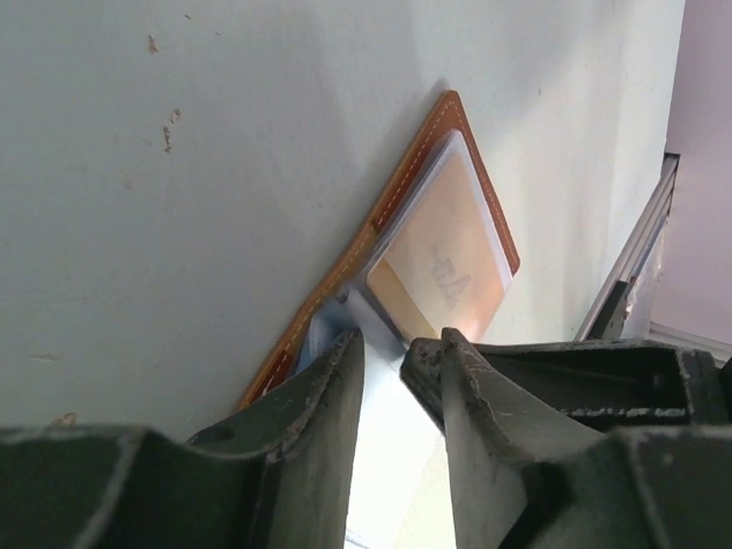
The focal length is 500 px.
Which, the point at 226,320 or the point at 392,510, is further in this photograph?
the point at 392,510

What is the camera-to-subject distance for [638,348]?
140mm

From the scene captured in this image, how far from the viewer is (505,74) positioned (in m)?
0.190

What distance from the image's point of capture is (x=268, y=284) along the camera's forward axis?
0.125 metres

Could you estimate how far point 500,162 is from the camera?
205mm

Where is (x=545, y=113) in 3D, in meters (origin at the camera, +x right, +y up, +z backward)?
(0.085, 0.076, -0.229)

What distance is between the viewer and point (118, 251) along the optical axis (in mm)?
94

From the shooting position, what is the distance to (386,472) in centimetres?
19.5

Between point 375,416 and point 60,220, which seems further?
point 375,416

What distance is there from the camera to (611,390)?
0.476 ft

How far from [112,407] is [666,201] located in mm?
624

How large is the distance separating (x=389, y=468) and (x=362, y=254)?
0.099m

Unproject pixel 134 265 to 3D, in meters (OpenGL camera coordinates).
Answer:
(-0.044, 0.002, -0.097)

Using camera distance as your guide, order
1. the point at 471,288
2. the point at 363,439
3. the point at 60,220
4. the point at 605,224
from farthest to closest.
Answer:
the point at 605,224
the point at 471,288
the point at 363,439
the point at 60,220

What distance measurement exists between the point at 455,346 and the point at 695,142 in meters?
0.573

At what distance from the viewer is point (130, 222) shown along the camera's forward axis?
3.73 inches

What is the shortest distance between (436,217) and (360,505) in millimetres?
110

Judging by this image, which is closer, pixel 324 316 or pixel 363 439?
pixel 324 316

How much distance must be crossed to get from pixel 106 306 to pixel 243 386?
4.2cm

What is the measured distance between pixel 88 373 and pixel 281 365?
0.046 meters

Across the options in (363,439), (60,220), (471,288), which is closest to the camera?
(60,220)

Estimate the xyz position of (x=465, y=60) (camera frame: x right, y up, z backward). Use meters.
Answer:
(0.034, 0.072, -0.166)

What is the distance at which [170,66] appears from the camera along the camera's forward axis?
93 mm
